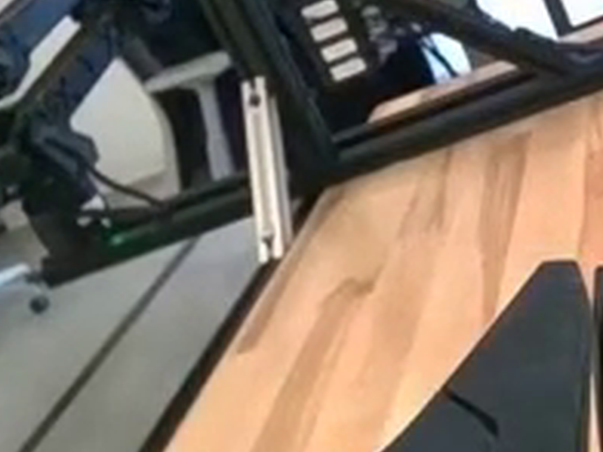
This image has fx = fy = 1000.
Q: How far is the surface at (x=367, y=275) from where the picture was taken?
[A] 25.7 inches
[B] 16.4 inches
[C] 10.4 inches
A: [A] 25.7 inches
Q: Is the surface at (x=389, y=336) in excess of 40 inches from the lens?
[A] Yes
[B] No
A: [B] No
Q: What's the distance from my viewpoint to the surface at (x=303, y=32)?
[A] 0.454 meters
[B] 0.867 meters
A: [B] 0.867 meters
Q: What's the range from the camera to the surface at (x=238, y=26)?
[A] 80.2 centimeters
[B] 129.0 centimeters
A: [A] 80.2 centimeters
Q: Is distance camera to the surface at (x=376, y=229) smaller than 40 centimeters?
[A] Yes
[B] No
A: [B] No
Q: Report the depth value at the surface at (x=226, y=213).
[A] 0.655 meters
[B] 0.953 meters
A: [B] 0.953 meters
